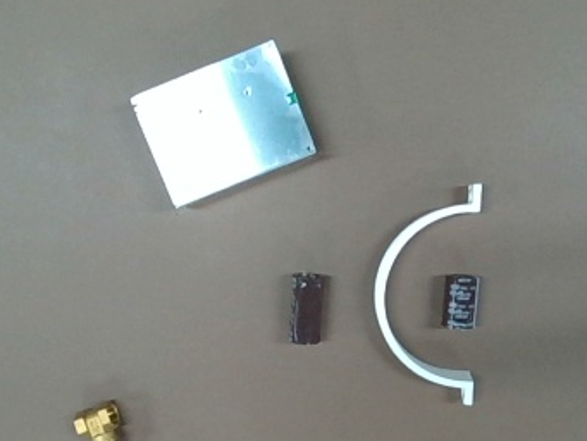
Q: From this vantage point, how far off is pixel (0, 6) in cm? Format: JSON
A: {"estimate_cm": 62.0}
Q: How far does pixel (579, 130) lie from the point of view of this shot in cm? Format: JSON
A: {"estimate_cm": 59.6}
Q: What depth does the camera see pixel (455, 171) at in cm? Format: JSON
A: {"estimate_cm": 60.4}
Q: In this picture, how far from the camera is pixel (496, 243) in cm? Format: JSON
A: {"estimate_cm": 60.4}
